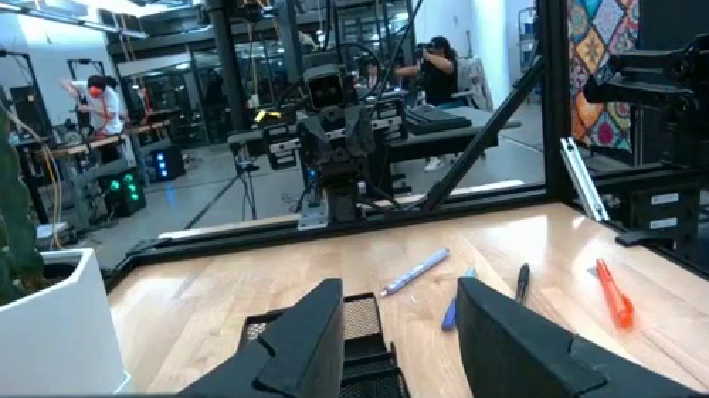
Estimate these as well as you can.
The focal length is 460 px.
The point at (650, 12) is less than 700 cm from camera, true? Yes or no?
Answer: Yes
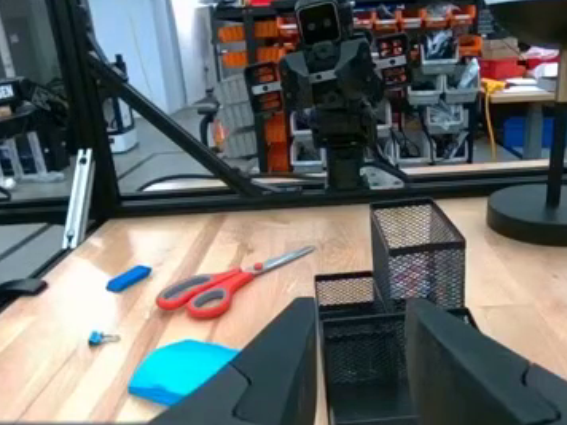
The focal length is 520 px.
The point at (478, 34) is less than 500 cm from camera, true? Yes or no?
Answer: Yes
